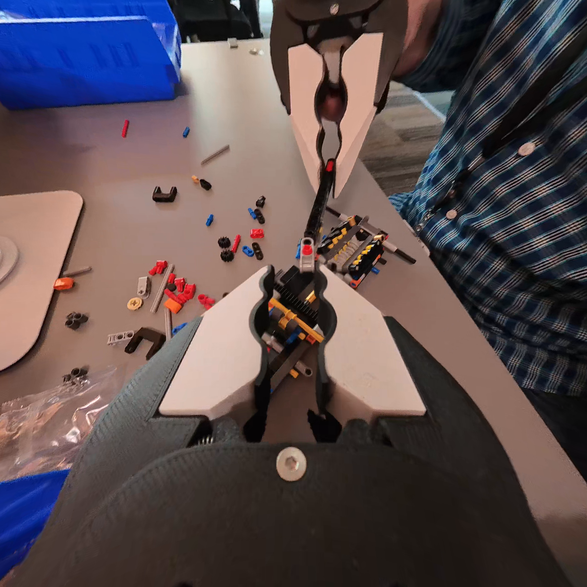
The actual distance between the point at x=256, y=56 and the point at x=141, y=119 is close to 33.0 cm.
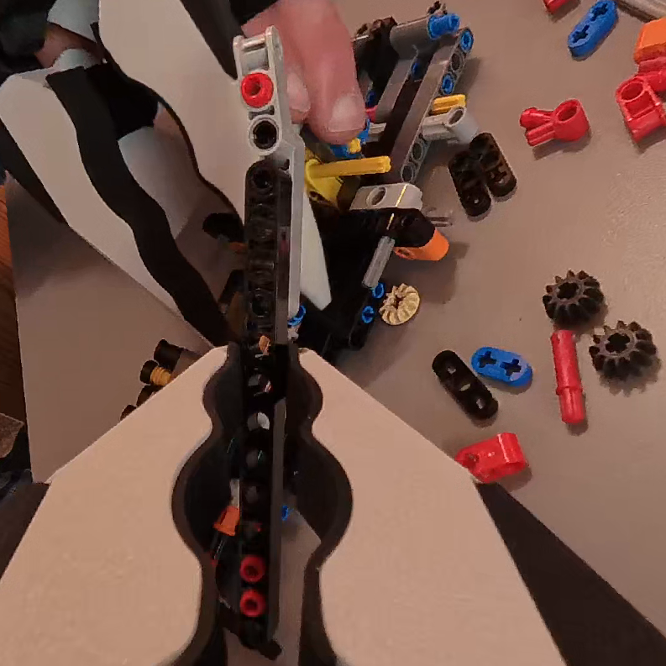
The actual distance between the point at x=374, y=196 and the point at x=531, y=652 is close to 15.8 cm.
